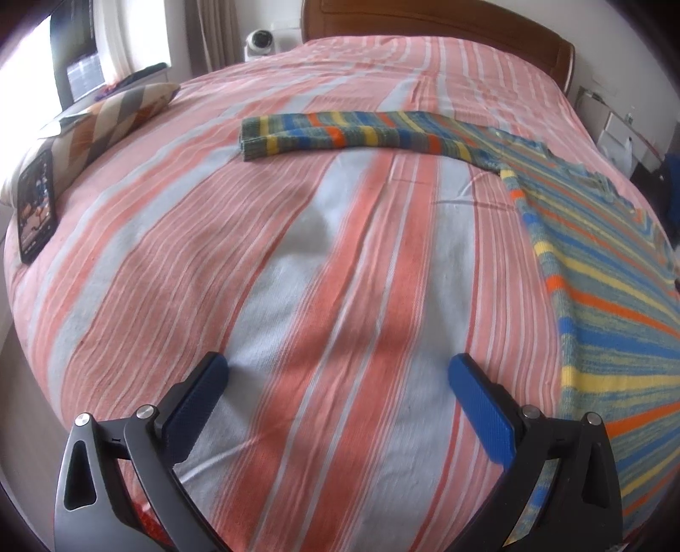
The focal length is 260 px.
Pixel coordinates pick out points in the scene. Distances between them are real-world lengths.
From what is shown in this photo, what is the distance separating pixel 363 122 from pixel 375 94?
0.461 ft

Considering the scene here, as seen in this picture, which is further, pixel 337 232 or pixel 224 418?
pixel 337 232

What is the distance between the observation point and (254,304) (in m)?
0.11

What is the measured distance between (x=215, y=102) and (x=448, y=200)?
371 mm

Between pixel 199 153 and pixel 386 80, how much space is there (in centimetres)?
40.2

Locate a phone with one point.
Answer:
[36,207]

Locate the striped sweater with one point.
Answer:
(603, 271)

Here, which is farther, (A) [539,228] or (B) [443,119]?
(B) [443,119]

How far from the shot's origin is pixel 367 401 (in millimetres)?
86

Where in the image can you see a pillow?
[106, 123]

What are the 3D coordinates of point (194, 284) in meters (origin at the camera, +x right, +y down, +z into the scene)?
(-0.067, 0.001, 0.111)

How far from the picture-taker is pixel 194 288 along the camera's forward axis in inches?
4.32

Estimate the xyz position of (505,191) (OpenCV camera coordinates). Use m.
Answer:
(0.134, -0.071, 0.169)

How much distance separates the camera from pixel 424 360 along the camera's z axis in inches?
3.73

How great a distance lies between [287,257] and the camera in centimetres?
12.4

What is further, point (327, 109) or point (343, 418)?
point (327, 109)

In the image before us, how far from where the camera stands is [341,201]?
0.496ft

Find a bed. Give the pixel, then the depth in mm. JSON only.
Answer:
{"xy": [322, 271], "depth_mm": 120}

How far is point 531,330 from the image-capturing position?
0.10 metres

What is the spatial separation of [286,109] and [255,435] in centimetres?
31.0

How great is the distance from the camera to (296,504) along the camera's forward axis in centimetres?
6.5
